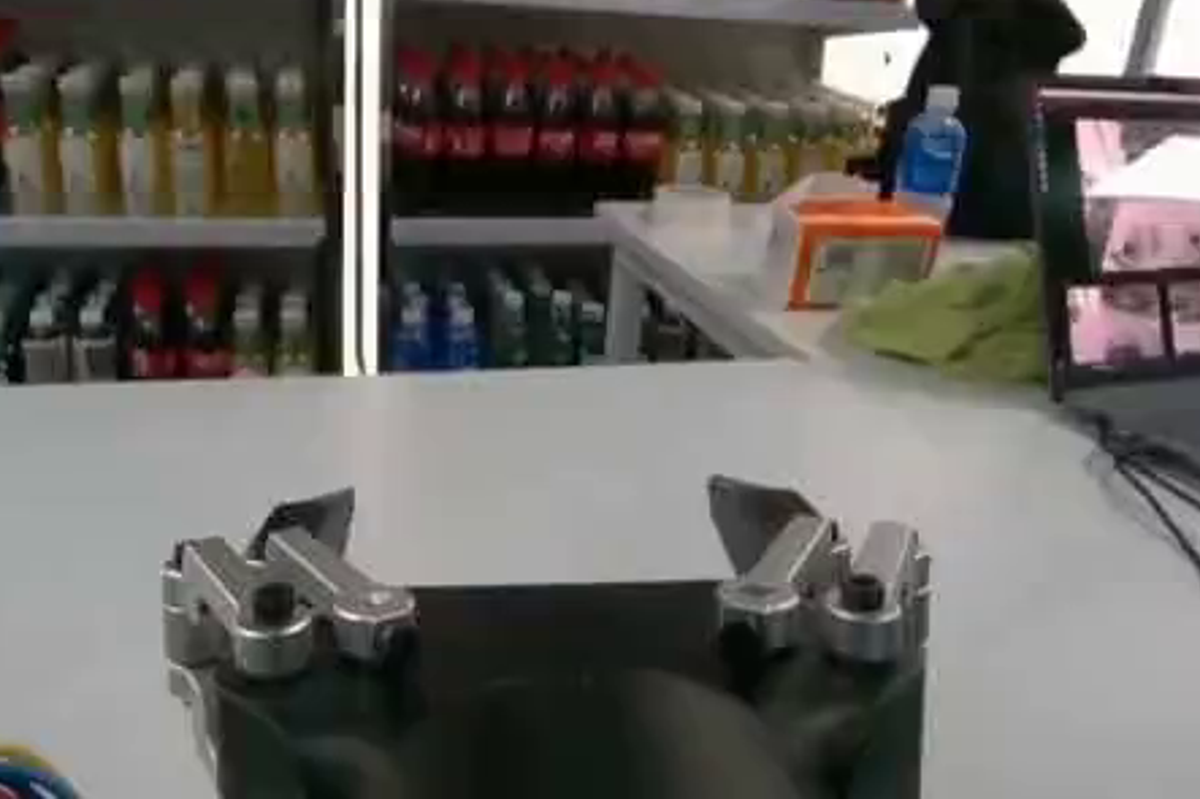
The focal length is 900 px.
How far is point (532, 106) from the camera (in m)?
1.37
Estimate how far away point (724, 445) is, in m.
0.57
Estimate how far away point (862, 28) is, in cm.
164.1
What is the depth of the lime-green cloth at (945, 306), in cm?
74.3
